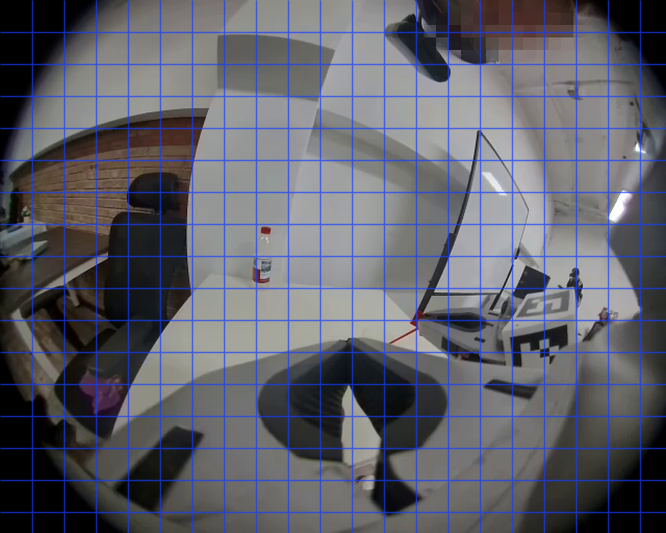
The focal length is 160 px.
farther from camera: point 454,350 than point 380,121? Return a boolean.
false
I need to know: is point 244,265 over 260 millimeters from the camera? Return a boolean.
true
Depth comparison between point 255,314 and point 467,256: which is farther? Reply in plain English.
Point 467,256 is the farther one.
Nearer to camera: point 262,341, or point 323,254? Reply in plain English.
Point 262,341, it seems.
